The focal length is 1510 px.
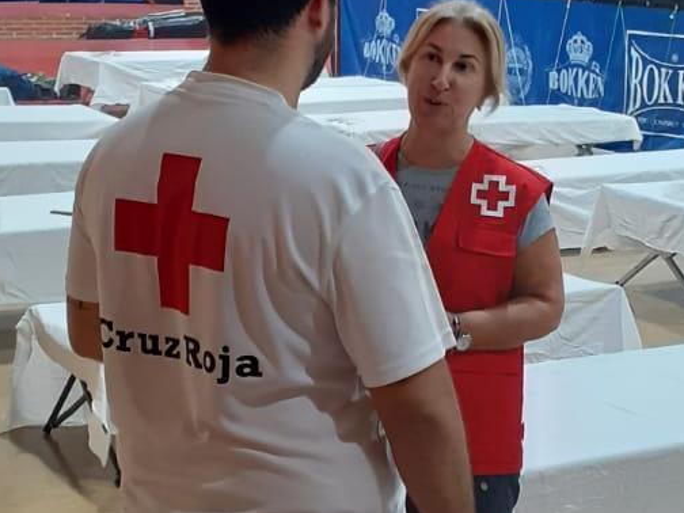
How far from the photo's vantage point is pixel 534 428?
10.4ft

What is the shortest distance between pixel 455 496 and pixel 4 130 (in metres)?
7.02

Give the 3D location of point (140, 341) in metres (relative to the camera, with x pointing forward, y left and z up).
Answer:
(1.52, 0.20, -0.08)

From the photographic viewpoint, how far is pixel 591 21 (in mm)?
8522

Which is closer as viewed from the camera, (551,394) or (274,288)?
(274,288)

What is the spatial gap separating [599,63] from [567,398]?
5.37 m

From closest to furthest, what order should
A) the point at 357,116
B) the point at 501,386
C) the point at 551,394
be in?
1. the point at 501,386
2. the point at 551,394
3. the point at 357,116

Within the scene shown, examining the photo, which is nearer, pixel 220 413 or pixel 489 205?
pixel 220 413

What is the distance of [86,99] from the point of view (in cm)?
1268

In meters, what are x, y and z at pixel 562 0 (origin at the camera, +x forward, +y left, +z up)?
(8.71, -1.29, 1.50)

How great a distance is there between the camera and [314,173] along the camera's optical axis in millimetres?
1364

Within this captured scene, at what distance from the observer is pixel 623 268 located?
6955mm

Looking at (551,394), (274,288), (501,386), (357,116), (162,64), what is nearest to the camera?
(274,288)

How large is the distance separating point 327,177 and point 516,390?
101 cm

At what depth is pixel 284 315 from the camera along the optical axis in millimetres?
1408

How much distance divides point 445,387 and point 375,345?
0.33 ft

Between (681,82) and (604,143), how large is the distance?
1.74ft

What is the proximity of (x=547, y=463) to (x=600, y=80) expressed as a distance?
19.2 ft

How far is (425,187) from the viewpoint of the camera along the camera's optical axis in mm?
2368

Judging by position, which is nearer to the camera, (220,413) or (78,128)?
(220,413)

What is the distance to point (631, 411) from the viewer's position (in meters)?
3.29

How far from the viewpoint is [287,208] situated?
137cm

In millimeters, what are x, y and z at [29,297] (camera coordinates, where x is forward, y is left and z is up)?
(5363, 1084, -141)
